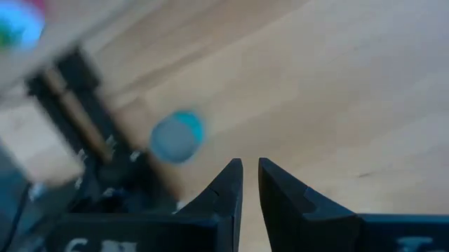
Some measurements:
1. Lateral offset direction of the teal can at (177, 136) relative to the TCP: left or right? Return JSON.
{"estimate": "left"}
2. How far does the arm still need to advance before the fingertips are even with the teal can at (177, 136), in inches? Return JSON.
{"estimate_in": 7.0}
